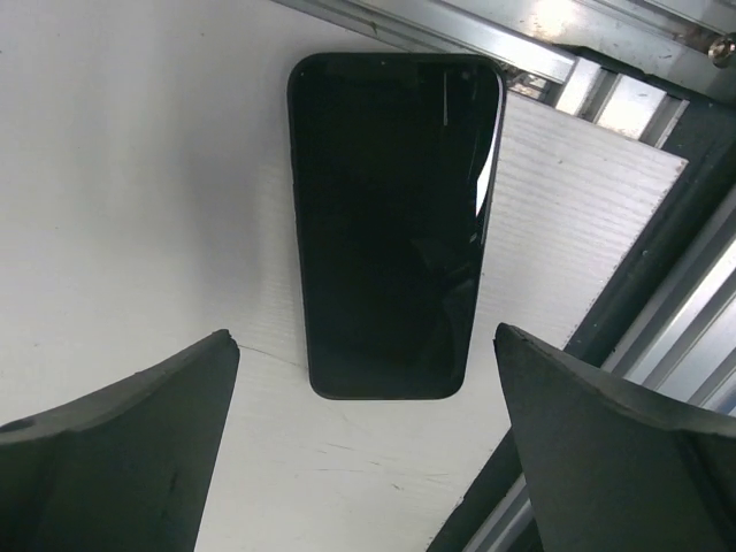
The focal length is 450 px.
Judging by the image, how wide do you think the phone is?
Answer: 2.8 inches.
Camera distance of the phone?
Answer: 5.9 inches.
